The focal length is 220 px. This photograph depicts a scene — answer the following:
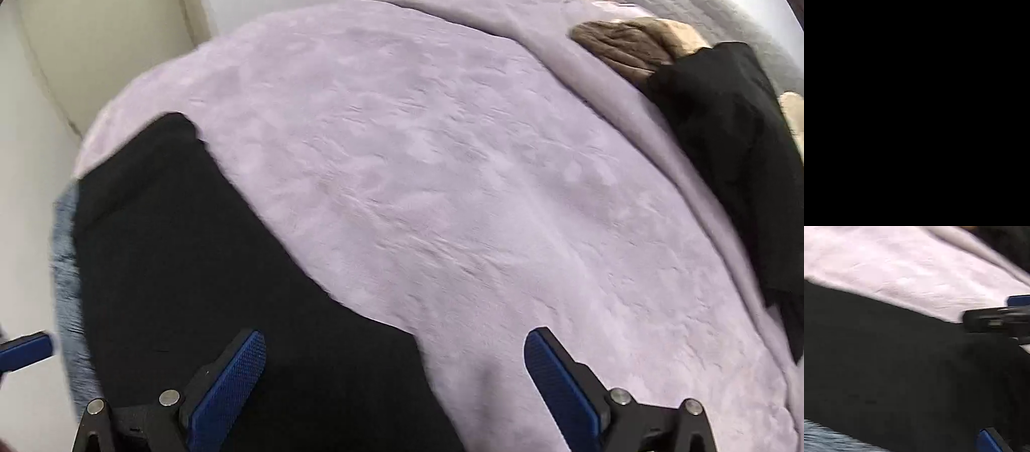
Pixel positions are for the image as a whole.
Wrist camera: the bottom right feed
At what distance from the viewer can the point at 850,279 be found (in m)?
0.28

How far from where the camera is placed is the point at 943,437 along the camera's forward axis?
14.9 cm

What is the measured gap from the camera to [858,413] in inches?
5.56

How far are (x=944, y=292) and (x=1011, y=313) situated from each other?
159 mm

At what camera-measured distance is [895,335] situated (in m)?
0.21

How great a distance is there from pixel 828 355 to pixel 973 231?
544mm

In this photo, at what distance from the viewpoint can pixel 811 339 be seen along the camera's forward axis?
0.17m

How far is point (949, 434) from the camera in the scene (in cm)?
15.1

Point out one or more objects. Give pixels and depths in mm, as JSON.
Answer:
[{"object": "lilac blanket", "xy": [868, 241], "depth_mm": 370}, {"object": "black pants", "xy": [868, 363], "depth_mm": 174}]

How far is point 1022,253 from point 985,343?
39.1 cm

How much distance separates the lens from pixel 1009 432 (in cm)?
17.2

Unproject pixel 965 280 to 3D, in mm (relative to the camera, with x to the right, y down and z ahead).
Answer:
(80, -93, 342)

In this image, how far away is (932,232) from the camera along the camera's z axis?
50.3 centimetres

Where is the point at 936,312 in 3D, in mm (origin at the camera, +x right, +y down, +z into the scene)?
(26, -34, 282)

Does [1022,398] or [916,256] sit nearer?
[1022,398]

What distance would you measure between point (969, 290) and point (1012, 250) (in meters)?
0.29

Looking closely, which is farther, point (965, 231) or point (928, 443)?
point (965, 231)

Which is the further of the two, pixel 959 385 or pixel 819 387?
pixel 959 385
